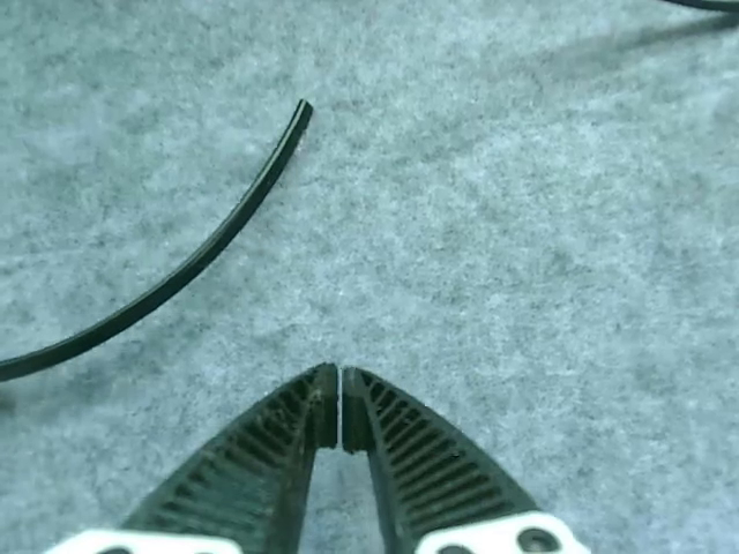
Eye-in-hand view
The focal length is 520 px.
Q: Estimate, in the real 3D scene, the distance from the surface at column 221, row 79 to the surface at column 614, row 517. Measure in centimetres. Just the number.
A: 16.4
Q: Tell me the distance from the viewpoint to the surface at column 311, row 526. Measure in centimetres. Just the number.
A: 13.5
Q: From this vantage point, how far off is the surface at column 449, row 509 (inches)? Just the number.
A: 3.2
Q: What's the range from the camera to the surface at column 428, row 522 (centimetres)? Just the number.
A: 7.9
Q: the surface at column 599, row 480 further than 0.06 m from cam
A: yes
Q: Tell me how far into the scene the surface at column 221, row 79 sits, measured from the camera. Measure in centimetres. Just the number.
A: 16.0
